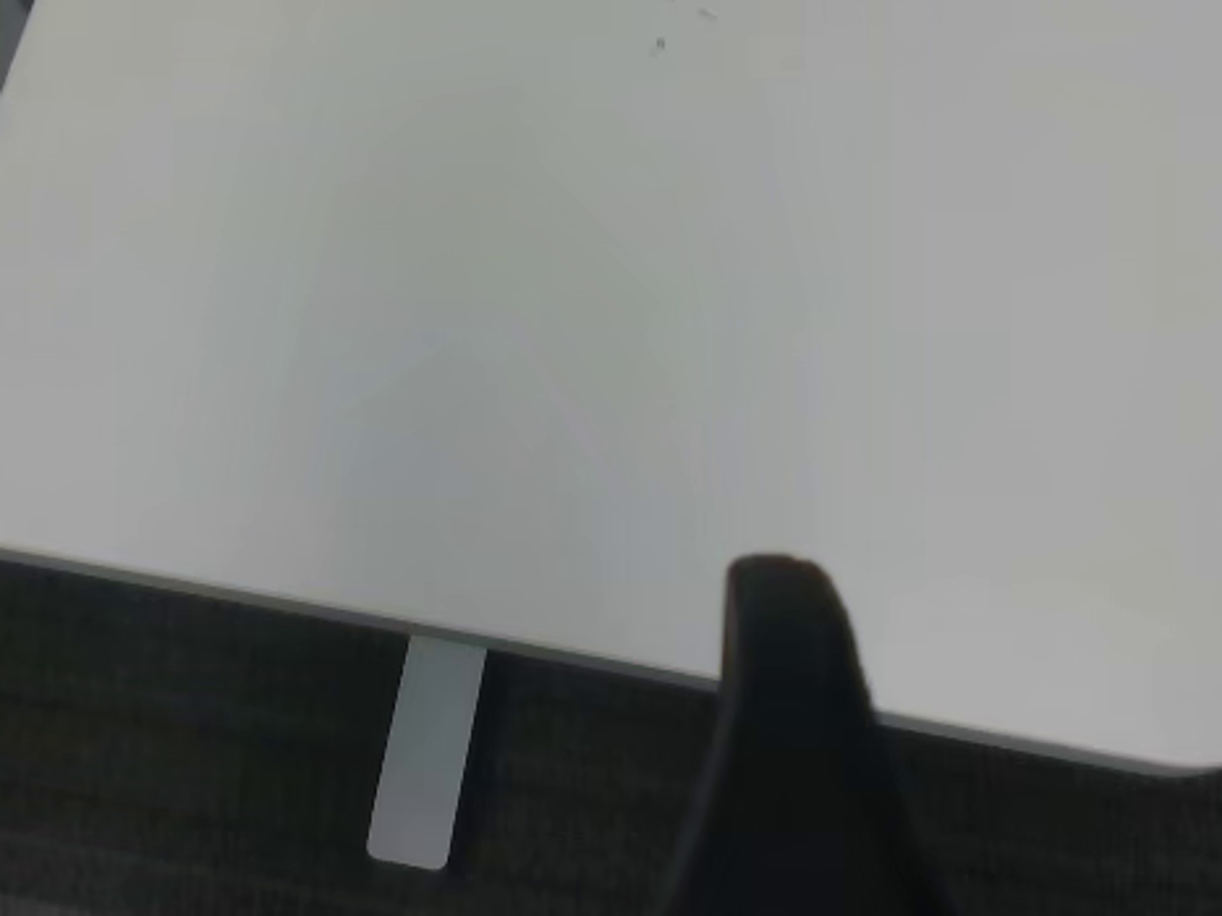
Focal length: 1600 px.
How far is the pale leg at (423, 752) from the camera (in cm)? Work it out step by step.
Real size ≈ 7.0 cm
Edge pixels: (387, 746), (467, 761)
Size in the image = √((467 - 387)² + (761 - 746)²) = 81 px
Distance from the camera = focal length × real size / size in the image = 1600 × 7.0 / 81 = 138.3 cm
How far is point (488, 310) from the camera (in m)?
0.516
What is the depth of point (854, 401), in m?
0.501
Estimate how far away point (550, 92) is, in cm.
54.9
